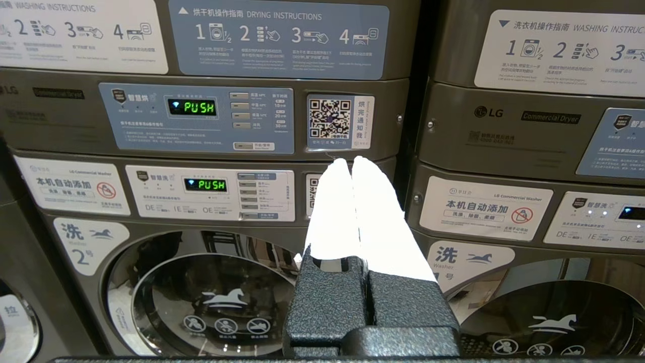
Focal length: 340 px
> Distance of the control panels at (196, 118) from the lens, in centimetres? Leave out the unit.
49.6
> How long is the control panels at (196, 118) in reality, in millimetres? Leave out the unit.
277
